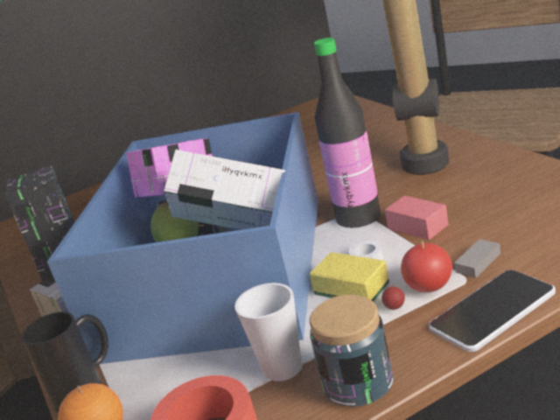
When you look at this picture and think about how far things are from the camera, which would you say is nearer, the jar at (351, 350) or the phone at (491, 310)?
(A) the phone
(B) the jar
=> B
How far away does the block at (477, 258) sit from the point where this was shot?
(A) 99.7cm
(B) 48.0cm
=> A
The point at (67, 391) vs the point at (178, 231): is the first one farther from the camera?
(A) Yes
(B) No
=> B
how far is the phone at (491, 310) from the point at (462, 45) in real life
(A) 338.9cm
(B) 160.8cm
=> A
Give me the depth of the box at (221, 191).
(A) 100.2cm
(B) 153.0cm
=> A
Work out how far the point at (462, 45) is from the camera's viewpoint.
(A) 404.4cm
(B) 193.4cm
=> A
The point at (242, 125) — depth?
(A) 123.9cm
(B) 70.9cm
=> A
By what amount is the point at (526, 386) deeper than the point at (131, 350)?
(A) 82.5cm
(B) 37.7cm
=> A
